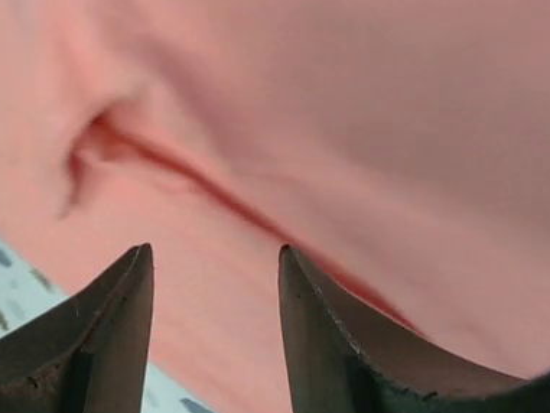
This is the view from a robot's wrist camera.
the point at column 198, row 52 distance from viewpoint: 185 mm.
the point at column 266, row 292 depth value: 228 mm.
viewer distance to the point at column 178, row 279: 247 mm.
